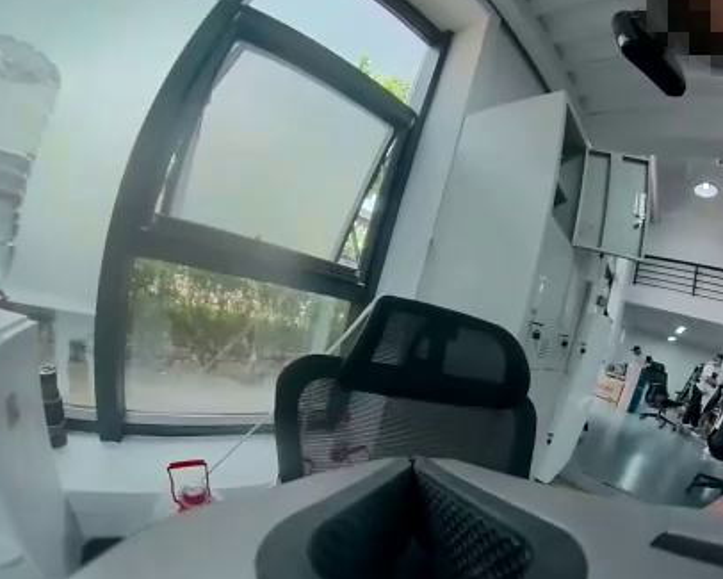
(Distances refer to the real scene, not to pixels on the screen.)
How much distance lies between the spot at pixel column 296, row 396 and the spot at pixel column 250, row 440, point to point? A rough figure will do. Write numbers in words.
eighty-four centimetres
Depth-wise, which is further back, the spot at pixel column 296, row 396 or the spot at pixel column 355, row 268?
the spot at pixel column 355, row 268
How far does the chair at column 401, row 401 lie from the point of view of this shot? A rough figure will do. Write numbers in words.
forty-three centimetres
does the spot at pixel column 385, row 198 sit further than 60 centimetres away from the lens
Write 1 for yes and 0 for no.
1
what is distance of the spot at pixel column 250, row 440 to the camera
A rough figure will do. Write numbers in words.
one hundred one centimetres
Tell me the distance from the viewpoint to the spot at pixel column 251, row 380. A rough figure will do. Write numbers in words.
one hundred fifteen centimetres
